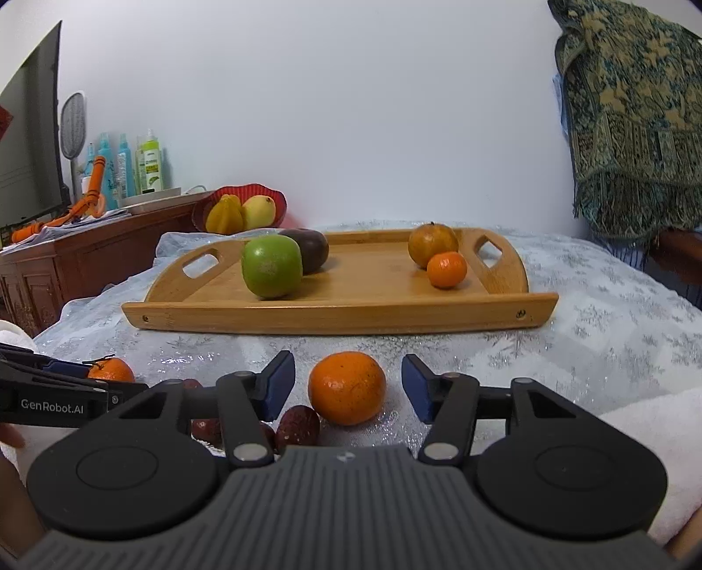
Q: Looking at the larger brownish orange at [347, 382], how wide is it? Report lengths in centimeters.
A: 3.8 centimeters.
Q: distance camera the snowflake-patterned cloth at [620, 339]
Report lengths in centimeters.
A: 18.4 centimeters.
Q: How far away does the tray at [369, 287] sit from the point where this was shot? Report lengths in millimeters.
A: 306 millimeters.
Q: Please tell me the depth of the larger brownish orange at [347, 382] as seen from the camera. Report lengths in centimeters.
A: 14.8 centimeters.
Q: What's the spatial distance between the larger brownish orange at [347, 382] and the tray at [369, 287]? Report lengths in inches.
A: 6.5 inches.
